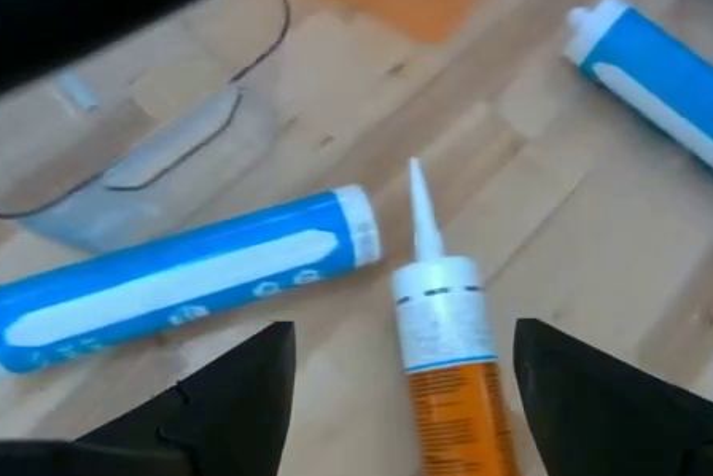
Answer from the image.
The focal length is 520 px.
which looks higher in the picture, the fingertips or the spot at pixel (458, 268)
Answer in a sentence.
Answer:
The spot at pixel (458, 268) is higher in the picture.
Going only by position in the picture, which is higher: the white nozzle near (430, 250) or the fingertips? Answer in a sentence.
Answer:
The white nozzle near (430, 250) is higher in the picture.
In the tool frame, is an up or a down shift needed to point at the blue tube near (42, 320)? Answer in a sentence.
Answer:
For pointing at the blue tube near (42, 320), the required vertical shift in the tool frame is down.
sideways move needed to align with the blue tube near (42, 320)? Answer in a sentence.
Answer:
To be in line with the blue tube near (42, 320), the fingertips should slide 168 mm left.
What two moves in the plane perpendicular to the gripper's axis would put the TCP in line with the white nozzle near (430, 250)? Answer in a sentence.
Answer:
The sideways and vertical offset from the gripper's axis to the white nozzle near (430, 250) is 28 mm right and 42 mm down.
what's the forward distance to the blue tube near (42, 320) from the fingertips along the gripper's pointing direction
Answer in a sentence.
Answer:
Measured along the approach axis, the fingertips are short of the blue tube near (42, 320) by 128 mm.
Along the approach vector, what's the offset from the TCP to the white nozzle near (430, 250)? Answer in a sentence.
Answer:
Ignoring sideways offset, the white nozzle near (430, 250) is ahead of the fingertips along the gripper's axis by 180 mm.
